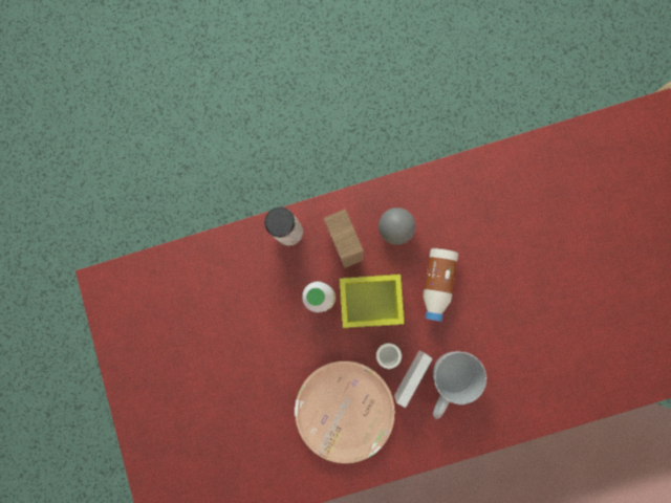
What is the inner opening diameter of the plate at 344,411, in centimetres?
about 17.4 centimetres
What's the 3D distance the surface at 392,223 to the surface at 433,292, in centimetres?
about 14.6 centimetres
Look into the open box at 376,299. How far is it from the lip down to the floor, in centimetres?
about 6.0 centimetres
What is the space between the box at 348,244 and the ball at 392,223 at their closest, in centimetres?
about 4.8 centimetres
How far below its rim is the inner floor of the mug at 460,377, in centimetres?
about 6.6 centimetres
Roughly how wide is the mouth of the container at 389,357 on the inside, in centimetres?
about 3.6 centimetres
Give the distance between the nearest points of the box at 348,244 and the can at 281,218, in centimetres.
about 5.2 centimetres
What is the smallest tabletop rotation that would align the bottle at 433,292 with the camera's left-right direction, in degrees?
about 80°
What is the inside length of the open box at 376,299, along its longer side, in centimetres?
about 9.1 centimetres
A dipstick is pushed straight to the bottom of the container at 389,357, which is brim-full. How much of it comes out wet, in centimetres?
about 3.2 centimetres
